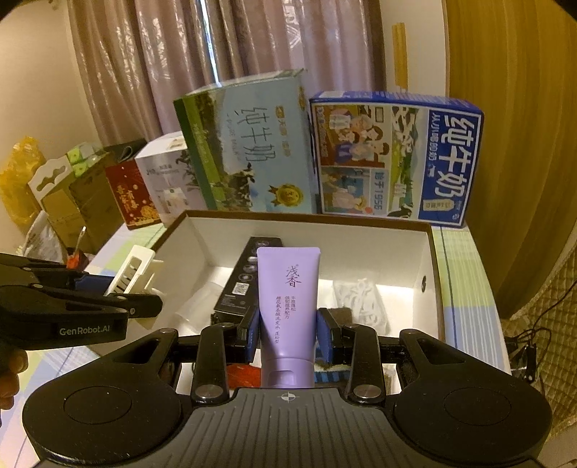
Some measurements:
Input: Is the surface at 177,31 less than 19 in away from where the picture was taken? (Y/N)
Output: N
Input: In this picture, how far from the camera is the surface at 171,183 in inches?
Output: 19.0
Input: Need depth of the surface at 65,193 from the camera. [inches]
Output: 33.6
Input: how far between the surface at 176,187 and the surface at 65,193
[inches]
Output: 33.0
